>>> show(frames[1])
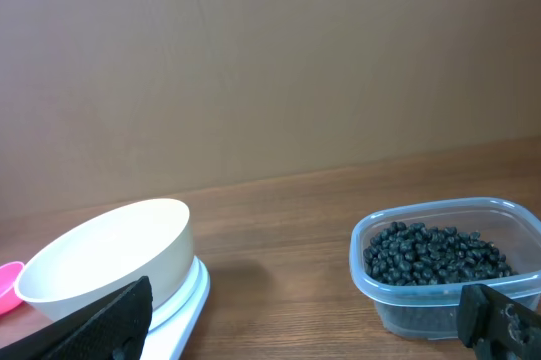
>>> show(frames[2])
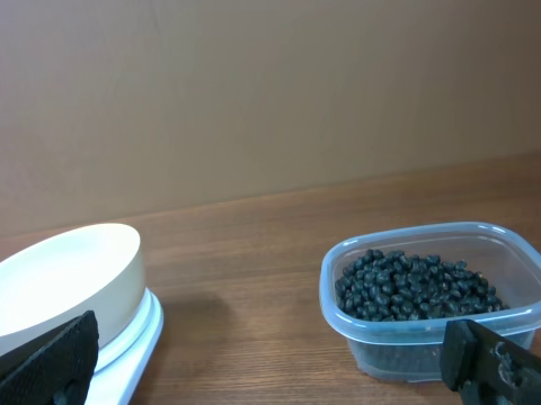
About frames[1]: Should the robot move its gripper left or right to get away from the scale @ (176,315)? right
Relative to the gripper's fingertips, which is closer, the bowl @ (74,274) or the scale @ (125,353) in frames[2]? scale
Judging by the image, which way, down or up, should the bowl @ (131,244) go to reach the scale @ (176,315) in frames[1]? down
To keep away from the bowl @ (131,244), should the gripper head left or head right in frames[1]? right
